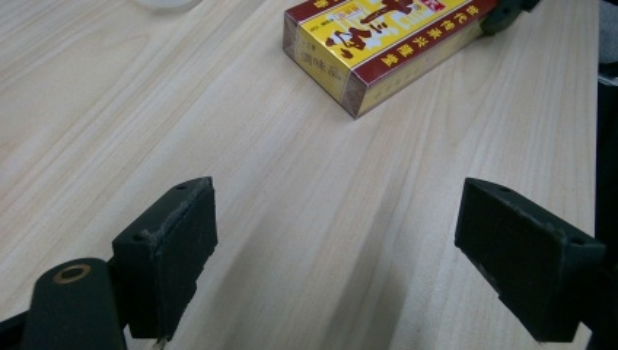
Operator: Which is closer to the camera if you compare the point at (591, 215) and the point at (338, 282)?
Robot: point at (338, 282)
Operator: Say the depth of the point at (362, 53). (Unit: mm) No need to be exact. Leave out the unit.
Robot: 143
Operator: Please identify which of the point at (475, 185) and the point at (248, 188) is nearest the camera.
Robot: point at (475, 185)
Operator: In this picture, how far from the camera is the point at (181, 210)? (Unit: mm) No need to be exact. Leave out the unit.
Robot: 73
Operator: Estimate the camera's range to the point at (139, 174). (Unit: mm) No need to be exact. Leave out the unit.
Robot: 131
Operator: What's the distance between the point at (139, 174) and the point at (475, 185)? (Unit: mm) No need to be exact. Leave out the unit.
Robot: 125
Operator: Measure how far the point at (338, 282) and the point at (248, 188) are from each other. (Unit: mm) No need to be exact. Leave out the unit.
Robot: 52
